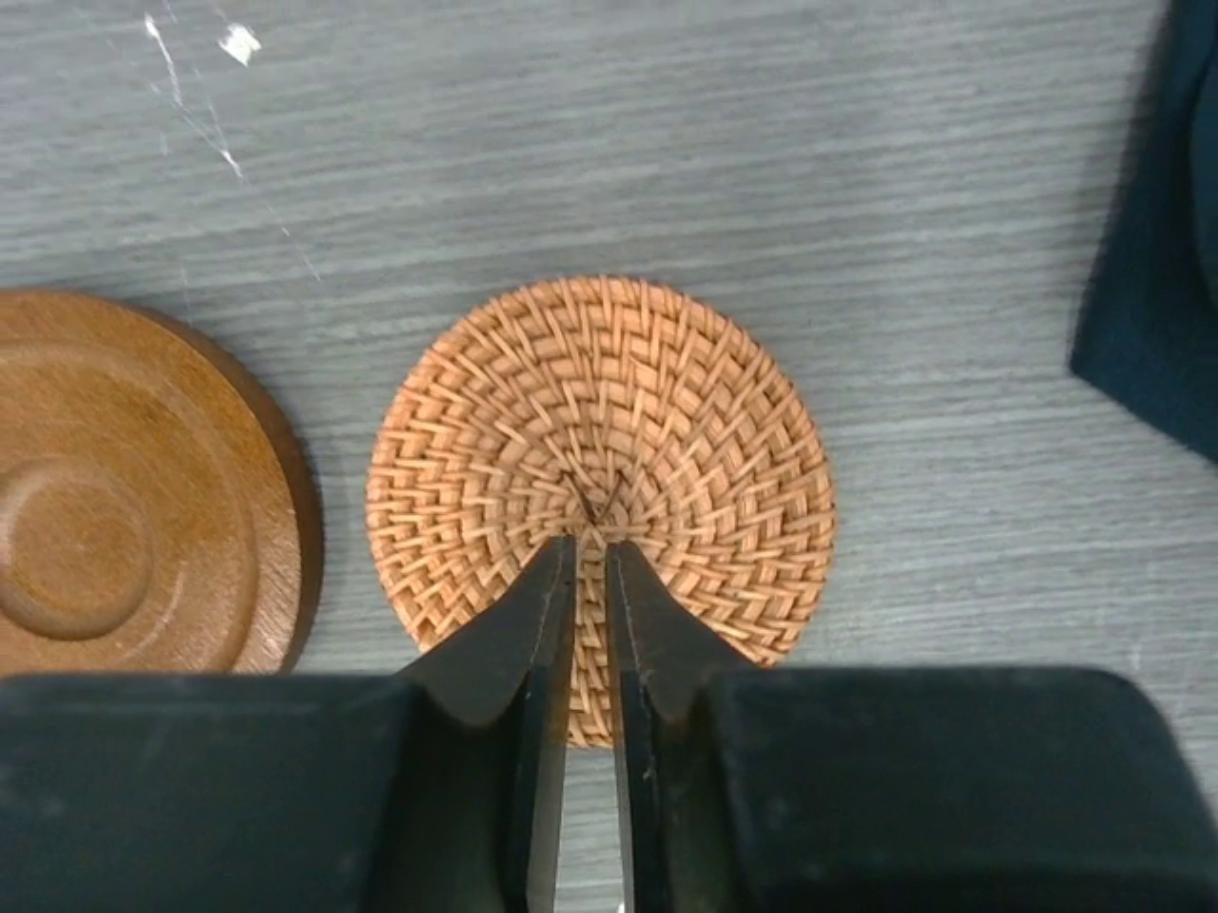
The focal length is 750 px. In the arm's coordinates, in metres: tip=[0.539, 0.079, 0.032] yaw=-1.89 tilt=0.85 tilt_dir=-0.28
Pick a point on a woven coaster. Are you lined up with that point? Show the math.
Woven coaster: pixel (602, 409)
Where the gripper would land if lowered vertically: (589, 550)
Offset right in the image ≈ 0.003 m
Offset up in the image ≈ 0.029 m
Image right, in the arm's axes = (cos(yaw), sin(yaw)) = (cos(-1.89), sin(-1.89)) = (-0.314, -0.949)
Image up, in the arm's axes = (-sin(yaw), cos(yaw)) = (0.949, -0.314)
Move = offset right * image right + offset up * image up = 0.003 * (-0.314, -0.949) + 0.029 * (0.949, -0.314) = (0.027, -0.012) m
Target = tip + move = (0.539, 0.079) + (0.027, -0.012) = (0.566, 0.067) m
Length of the move = sqrt(0.027^2 + (-0.012)^2) = 0.030 m
Lined up (within 0.02 m)? 0.030 >= 0.02, so no
